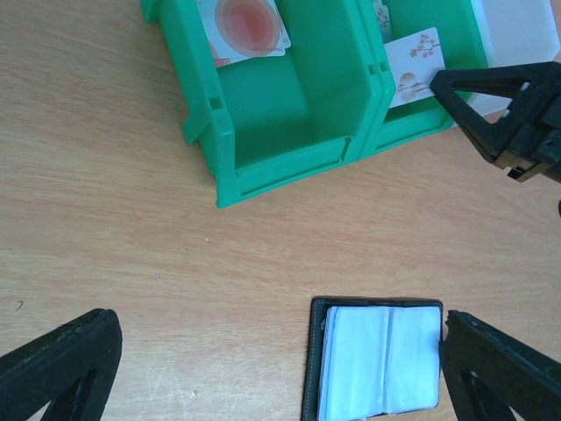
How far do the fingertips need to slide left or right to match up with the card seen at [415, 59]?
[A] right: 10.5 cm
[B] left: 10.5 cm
[A] right: 10.5 cm
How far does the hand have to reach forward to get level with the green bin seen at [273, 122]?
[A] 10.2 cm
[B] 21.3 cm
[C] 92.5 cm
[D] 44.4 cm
[B] 21.3 cm
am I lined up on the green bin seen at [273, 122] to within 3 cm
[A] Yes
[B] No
[A] Yes
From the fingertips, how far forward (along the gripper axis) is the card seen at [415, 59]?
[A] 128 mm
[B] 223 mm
[B] 223 mm
